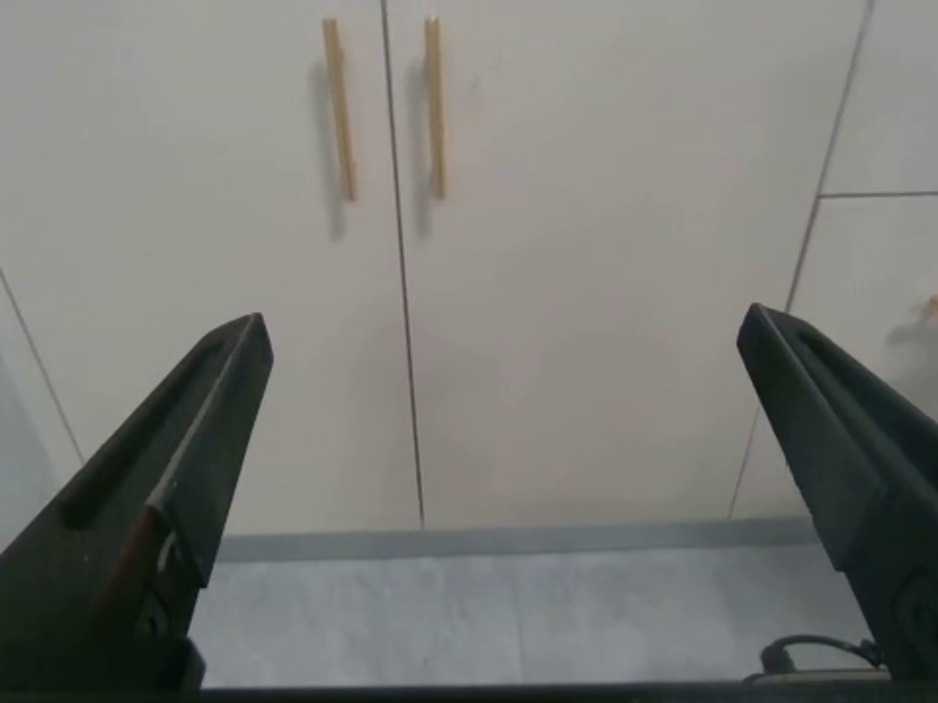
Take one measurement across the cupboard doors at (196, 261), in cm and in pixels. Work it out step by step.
Real size ≈ 39.0 cm
Edges: (2, 276), (398, 247)
Apparent size = √((398 − 2)² + (276 − 247)²) = 397 px
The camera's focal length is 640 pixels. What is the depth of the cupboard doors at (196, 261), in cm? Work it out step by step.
Depth = focal length × real size ÷ apparent size = 640 × 39.0 ÷ 397 = 62.9 cm
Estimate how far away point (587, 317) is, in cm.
65.6
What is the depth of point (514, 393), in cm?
70.8
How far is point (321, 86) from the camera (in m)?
0.53
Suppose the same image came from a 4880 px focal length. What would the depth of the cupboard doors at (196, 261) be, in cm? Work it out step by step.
Depth = focal length × real size ÷ apparent size = 4880 × 39.0 ÷ 397 = 479.4 cm
